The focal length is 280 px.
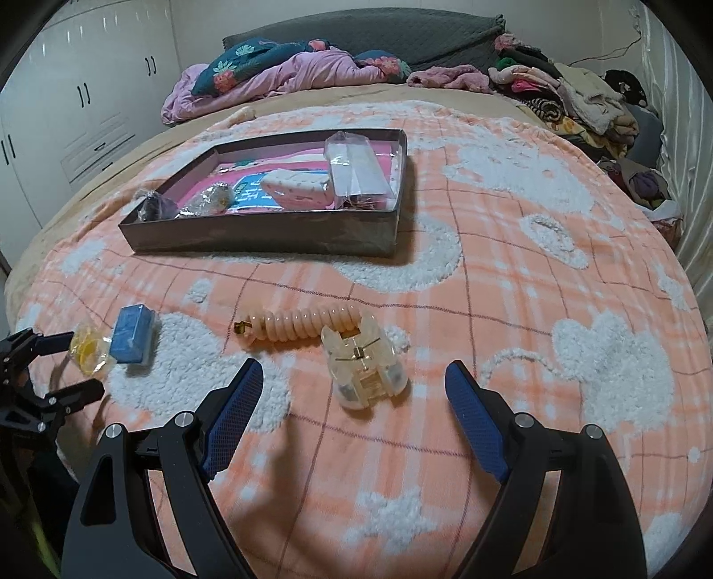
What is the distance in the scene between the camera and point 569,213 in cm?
22.9

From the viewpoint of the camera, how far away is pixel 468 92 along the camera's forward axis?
3.024 ft

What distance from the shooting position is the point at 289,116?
0.588 m

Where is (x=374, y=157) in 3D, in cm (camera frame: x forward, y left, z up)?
(20.4, -1.7, 11.0)

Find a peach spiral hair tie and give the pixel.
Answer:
(303,327)

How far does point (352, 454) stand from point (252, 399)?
0.180 ft

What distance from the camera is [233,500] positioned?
0.099 metres

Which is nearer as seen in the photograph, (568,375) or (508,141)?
(568,375)

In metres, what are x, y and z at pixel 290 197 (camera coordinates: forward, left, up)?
(0.223, 0.055, 0.083)

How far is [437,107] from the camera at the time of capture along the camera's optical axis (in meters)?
0.539

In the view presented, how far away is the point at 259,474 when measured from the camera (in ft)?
0.362

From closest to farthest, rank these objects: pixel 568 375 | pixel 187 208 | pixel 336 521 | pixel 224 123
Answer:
pixel 336 521 < pixel 568 375 < pixel 187 208 < pixel 224 123

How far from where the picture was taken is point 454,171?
0.296m

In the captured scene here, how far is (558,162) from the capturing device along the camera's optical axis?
336 mm

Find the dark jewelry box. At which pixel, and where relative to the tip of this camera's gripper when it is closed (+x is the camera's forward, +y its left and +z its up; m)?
(267,232), offset (0.067, 0.066, 0.082)

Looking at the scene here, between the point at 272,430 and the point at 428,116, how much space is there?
663 mm

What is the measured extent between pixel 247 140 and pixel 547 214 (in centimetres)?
41.9

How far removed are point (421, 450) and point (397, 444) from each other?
0.040 feet

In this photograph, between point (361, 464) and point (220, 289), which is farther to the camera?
point (220, 289)
